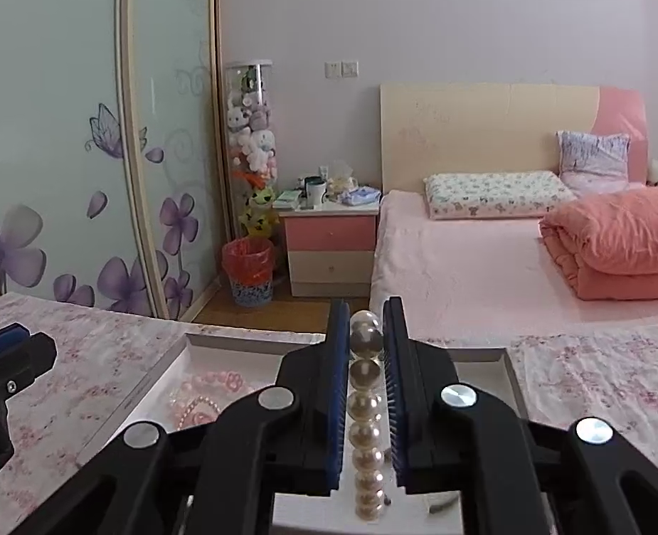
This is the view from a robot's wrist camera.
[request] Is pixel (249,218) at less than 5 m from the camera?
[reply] Yes
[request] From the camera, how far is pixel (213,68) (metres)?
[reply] 2.10 m
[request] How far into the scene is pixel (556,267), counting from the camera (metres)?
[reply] 1.28 m
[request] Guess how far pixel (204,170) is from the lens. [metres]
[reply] 2.13 m
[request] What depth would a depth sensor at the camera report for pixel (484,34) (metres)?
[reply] 1.88 m
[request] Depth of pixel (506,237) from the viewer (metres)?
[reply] 1.53 m
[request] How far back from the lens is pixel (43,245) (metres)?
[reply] 1.11 m
